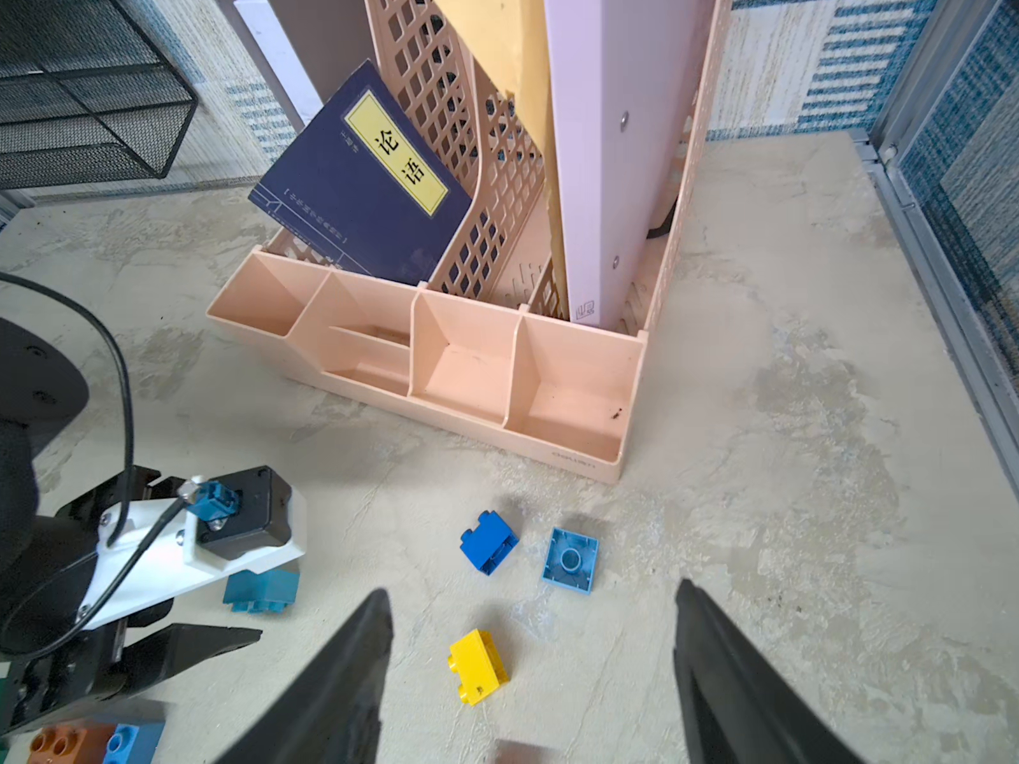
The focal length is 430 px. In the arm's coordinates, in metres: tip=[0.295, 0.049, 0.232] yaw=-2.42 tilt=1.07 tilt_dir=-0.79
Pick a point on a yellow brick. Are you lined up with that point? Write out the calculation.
Yellow brick: at (479, 666)
Going straight down, the gripper lands at: (570, 672)
Offset right in the image ~ -0.051 m
Offset up in the image ~ 0.001 m
Image right, in the arm's axes = (cos(yaw), sin(yaw)) = (cos(-2.42), sin(-2.42)) = (-0.751, -0.661)
Image up, in the arm's axes = (-sin(yaw), cos(yaw)) = (0.661, -0.751)
Move = offset right * image right + offset up * image up = -0.051 * (-0.751, -0.661) + 0.001 * (0.661, -0.751) = (0.039, 0.033) m
New position = tip + move = (0.295, 0.049) + (0.039, 0.033) = (0.334, 0.082) m
Length of the move = sqrt(0.039**2 + 0.033**2) = 0.051 m
Lined up (within 0.02 m)? 0.051 >= 0.02, so no
